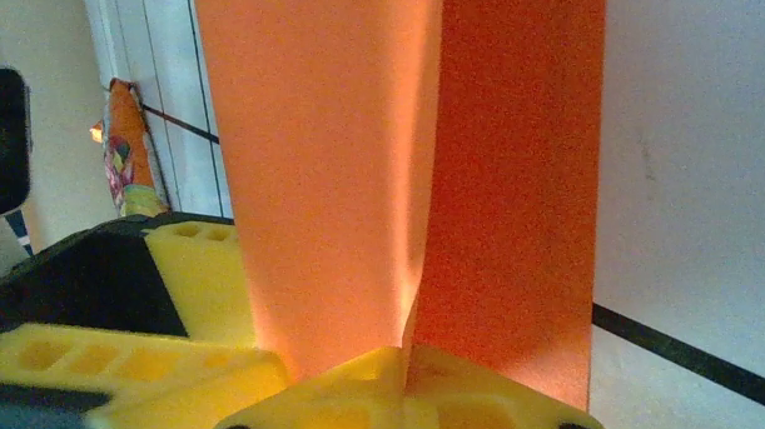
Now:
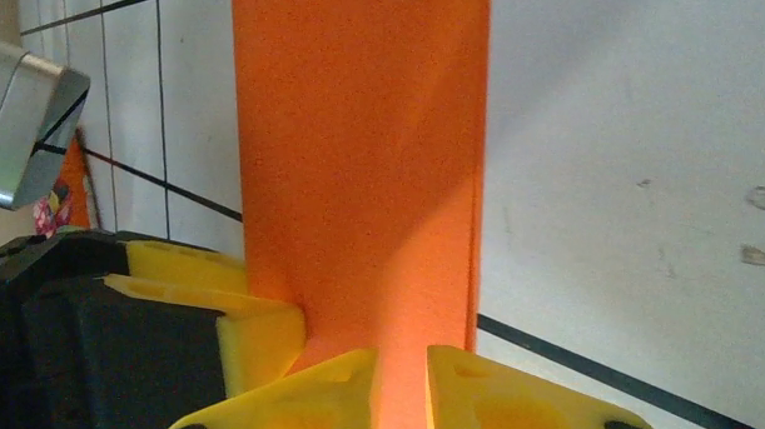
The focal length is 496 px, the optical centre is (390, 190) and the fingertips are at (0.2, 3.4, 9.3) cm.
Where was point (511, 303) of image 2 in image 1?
[662, 292]
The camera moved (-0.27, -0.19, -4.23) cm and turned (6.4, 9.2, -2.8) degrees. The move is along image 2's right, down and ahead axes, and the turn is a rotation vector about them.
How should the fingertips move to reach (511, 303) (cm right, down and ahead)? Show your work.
Same point in image 1: (662, 292)
Lens distortion: small
With the camera's turn undone = (662, 292) rotated by (-6.4, -9.2, 2.8) degrees = (566, 353)
Shift in x = 566 − 511 = 55 px
Pixels from centre = 566 − 390 = 176 px
Depth = (focal length × move right − pixels from centre × move ahead) / shift = (496 × (-0.27) − 176 × (-4.23)) / 55 = (-133.92 − (-744.48)) / 55 = 610.56 / 55 = 11.1 cm
Right of the camera = (x − centre x) × depth / focal length = (511 − 390) × 11.1 / 496 = 2.7 cm
Down from the camera = (y − centre y) × depth / focal length = (303 − 190) × 11.1 / 496 = 2.5 cm
From the fingertips = (right, down, depth) − fingertips = (2.7, 2.5, 11.1) − (0.2, 3.4, 9.3) = (2.5, -0.9, 1.8) cm
Between the fingers? no
